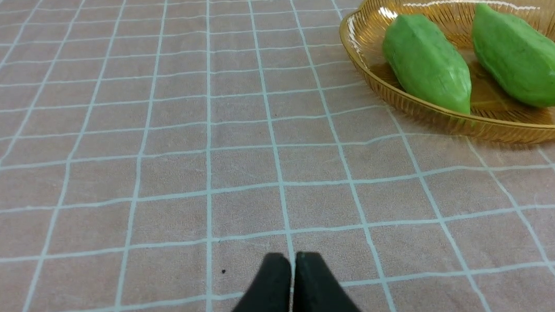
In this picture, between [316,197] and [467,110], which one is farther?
[467,110]

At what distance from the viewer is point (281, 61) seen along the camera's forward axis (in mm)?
438

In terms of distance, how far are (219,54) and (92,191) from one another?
19.5 centimetres

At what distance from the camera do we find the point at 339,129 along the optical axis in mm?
358

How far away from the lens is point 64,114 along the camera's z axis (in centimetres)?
37.8

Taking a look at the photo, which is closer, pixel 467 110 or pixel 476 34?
pixel 467 110

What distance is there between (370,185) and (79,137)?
0.713ft

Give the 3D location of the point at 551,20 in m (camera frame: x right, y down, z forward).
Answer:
(0.256, -0.127, 0.441)

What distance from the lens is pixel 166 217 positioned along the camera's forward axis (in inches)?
11.49

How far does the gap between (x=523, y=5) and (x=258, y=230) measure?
1.153ft

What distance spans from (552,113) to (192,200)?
28.5 centimetres

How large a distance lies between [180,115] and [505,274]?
0.835ft

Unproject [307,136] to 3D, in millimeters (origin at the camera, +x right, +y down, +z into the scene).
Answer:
(22, -15, 352)

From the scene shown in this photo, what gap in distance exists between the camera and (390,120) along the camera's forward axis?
358mm

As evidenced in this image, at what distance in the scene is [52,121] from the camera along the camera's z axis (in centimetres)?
37.2

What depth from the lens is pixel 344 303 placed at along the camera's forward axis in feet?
0.29

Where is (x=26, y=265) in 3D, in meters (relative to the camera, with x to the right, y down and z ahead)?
(-0.142, 0.062, 0.266)

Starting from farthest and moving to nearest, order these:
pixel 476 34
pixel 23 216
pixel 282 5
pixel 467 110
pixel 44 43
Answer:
1. pixel 282 5
2. pixel 44 43
3. pixel 476 34
4. pixel 467 110
5. pixel 23 216

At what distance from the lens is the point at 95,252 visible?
272 mm

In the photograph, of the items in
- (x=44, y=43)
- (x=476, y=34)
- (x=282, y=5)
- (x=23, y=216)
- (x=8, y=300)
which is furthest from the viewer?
(x=282, y=5)

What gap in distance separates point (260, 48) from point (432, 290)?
29.0cm

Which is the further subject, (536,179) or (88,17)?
(88,17)

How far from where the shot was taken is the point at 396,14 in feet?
1.49
